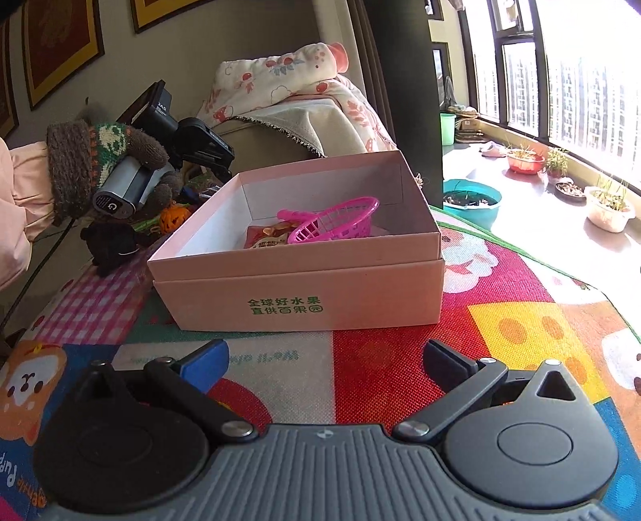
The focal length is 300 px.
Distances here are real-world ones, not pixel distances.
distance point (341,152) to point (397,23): 27.2in
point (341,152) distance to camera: 16.9in
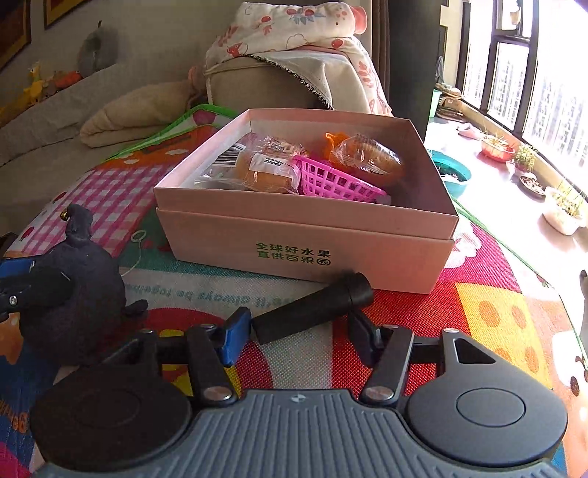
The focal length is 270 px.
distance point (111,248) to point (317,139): 10.3in
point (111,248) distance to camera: 8.9in
